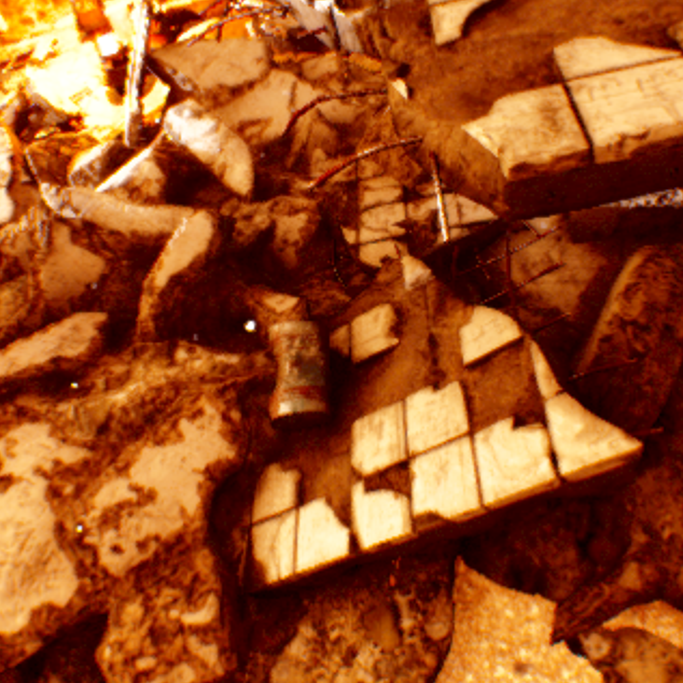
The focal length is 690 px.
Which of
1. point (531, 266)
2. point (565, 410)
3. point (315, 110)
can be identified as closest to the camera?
point (565, 410)

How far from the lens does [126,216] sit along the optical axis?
739 centimetres

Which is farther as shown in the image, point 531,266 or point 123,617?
point 531,266

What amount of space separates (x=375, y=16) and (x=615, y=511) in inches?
166

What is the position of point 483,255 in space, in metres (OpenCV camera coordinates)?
(1.53, -0.96, 7.33)

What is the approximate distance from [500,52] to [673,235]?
375 centimetres

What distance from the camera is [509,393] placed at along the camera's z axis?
4957 millimetres

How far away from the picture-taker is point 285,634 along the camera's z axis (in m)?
5.68

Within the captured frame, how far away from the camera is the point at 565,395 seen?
4.53 m

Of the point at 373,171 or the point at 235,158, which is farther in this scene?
the point at 373,171

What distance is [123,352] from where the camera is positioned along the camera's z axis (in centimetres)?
698

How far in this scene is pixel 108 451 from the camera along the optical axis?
20.4 ft

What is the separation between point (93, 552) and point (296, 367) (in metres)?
2.14

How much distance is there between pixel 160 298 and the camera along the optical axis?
6636 mm

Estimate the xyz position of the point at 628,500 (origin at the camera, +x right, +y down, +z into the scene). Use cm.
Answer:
(228, 123, 567)

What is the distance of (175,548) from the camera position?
5.79 metres

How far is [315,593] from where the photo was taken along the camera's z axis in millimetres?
5813

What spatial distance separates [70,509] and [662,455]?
476 centimetres

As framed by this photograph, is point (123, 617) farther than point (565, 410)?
Yes

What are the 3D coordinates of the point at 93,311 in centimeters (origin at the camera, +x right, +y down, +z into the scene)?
(-260, -36, 726)

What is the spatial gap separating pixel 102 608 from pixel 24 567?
2.25 feet

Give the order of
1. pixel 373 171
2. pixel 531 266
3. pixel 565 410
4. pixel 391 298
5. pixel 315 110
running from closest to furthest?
1. pixel 565 410
2. pixel 391 298
3. pixel 531 266
4. pixel 373 171
5. pixel 315 110

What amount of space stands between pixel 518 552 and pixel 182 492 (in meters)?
2.85
